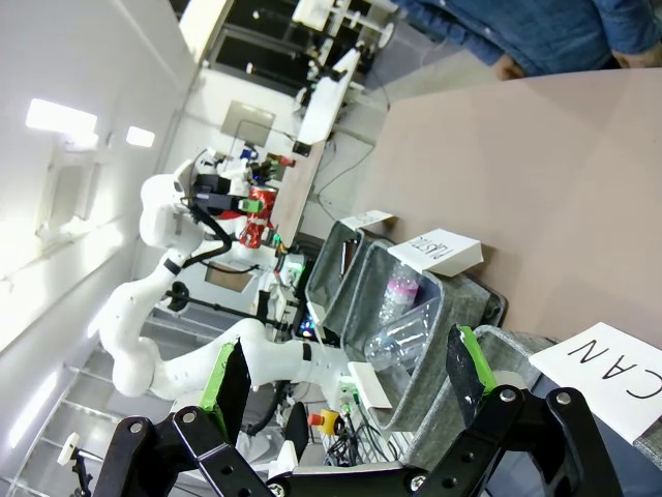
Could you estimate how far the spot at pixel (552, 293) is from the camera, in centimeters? Close to 36.3 centimeters.
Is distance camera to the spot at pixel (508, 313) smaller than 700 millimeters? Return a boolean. true
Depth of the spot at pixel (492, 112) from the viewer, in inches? 21.3 inches or so.
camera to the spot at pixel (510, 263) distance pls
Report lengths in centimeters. Close to 44.3 centimeters.
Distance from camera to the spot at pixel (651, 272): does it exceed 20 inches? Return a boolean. false
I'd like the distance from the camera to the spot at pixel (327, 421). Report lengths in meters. It's roughly 1.058 meters from the lens.
